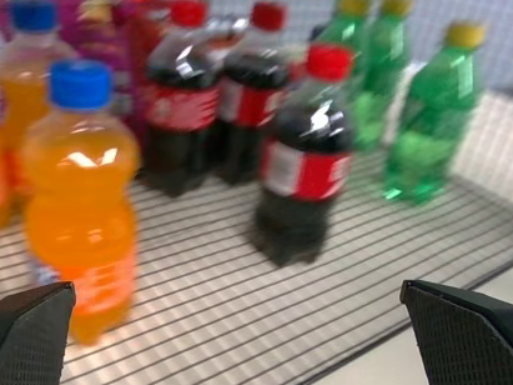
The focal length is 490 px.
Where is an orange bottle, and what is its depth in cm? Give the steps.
Location: (79, 151)
Endpoints: (29, 201), (129, 201)
Apparent size = 129 − 29 = 100 px
True size ≈ 5.0 cm
Distance from the camera = focal length × true size ÷ apparent size = 490 × 5.0 ÷ 100 = 24.5 cm
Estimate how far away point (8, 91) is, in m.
0.30
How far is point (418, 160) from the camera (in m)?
0.43
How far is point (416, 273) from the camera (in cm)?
37.5
